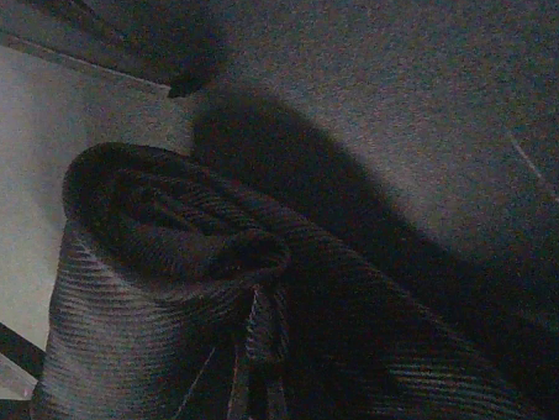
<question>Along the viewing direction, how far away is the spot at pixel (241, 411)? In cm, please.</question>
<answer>~7.0 centimetres</answer>
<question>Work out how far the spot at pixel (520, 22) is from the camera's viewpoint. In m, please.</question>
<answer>~0.069 metres</answer>
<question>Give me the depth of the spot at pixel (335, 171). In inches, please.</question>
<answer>~3.7 inches</answer>
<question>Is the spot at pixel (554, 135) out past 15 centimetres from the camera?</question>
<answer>no</answer>
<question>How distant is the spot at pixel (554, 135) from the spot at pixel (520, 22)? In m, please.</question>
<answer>~0.017 metres</answer>
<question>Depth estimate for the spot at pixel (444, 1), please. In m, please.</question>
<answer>~0.074 metres</answer>
